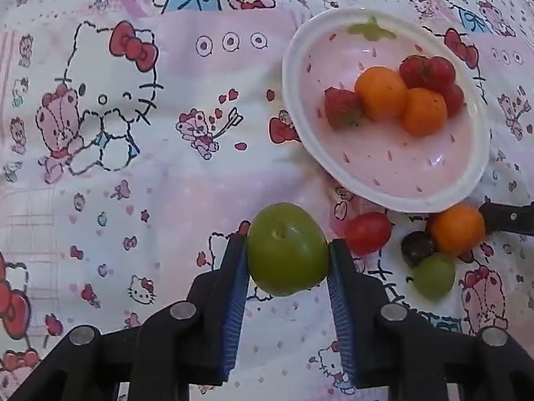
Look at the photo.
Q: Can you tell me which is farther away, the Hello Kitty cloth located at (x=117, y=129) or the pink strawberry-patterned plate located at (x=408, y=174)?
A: the pink strawberry-patterned plate
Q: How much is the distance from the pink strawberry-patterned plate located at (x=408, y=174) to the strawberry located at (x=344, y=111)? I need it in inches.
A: roughly 3.1 inches
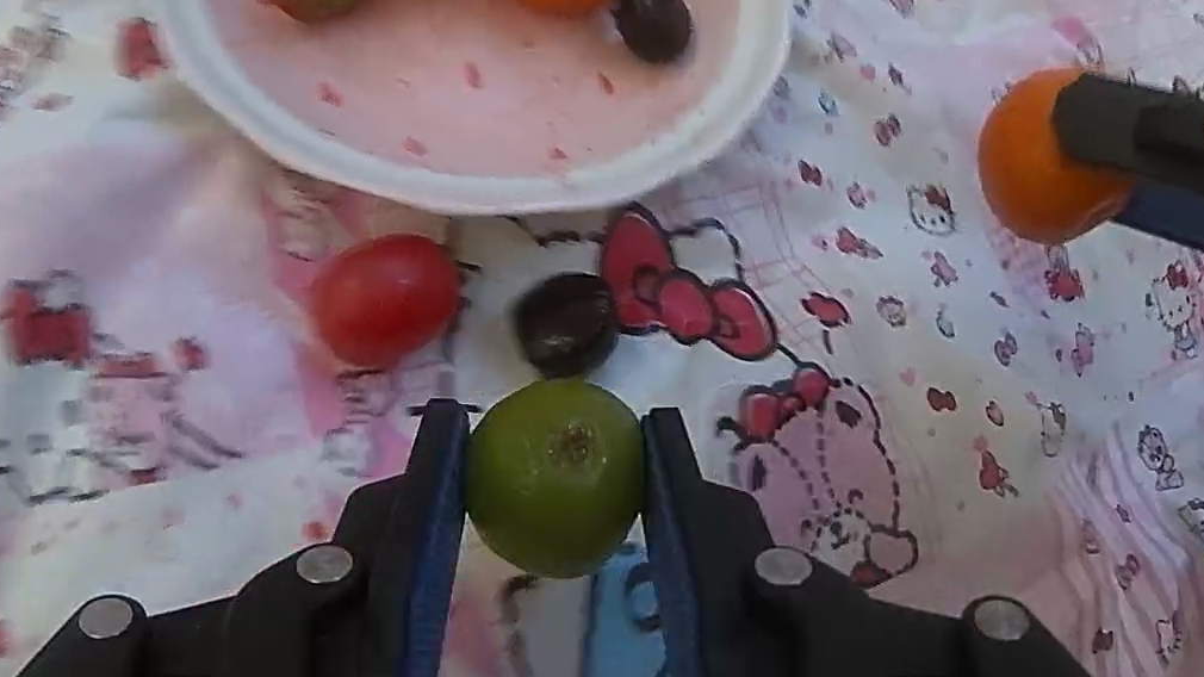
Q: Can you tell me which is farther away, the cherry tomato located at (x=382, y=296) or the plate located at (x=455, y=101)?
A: the plate
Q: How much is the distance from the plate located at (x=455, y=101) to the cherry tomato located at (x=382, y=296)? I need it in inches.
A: roughly 2.7 inches
